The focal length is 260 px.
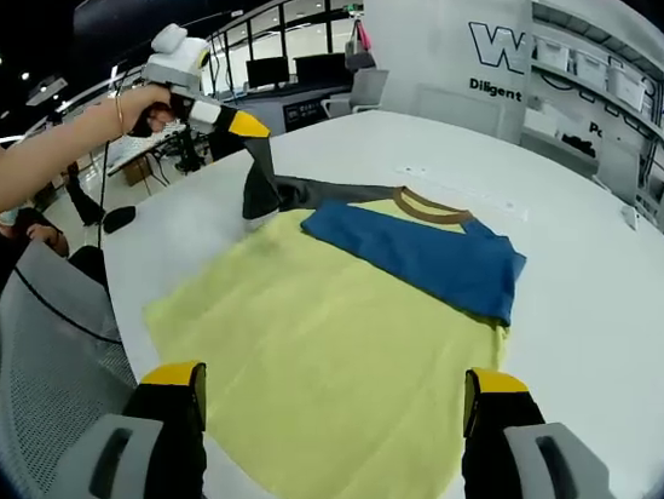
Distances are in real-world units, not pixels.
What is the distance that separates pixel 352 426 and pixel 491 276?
0.766 ft

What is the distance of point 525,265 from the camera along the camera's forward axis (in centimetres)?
28.3

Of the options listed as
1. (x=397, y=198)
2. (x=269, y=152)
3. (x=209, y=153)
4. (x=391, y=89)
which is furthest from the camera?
(x=209, y=153)

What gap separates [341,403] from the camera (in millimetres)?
183

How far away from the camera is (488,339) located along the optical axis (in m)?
0.21

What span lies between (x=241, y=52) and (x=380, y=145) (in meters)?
5.34

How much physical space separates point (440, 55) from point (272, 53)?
3153 millimetres

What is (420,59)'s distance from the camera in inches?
75.96

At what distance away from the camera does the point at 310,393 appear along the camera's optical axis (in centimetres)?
19.1

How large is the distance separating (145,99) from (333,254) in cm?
30.7

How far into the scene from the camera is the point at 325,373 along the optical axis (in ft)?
0.67

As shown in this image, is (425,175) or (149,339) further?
(425,175)

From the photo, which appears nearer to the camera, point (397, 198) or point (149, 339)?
point (149, 339)

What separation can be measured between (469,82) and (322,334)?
2697 millimetres

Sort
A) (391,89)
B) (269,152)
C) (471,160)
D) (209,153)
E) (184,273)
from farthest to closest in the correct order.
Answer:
(209,153), (391,89), (471,160), (184,273), (269,152)

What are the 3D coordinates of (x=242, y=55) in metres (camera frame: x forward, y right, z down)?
(3.869, -1.821, -3.998)

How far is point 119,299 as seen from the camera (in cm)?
27.5

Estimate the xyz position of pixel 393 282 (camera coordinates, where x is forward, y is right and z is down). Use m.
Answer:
(0.279, 0.069, 0.037)

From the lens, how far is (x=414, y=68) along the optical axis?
6.620 ft

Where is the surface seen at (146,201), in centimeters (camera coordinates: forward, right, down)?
(51.5, -46.9, -12.4)

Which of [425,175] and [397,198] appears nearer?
[397,198]

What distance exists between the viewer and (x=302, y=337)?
23.5 centimetres

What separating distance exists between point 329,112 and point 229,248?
2.26 metres
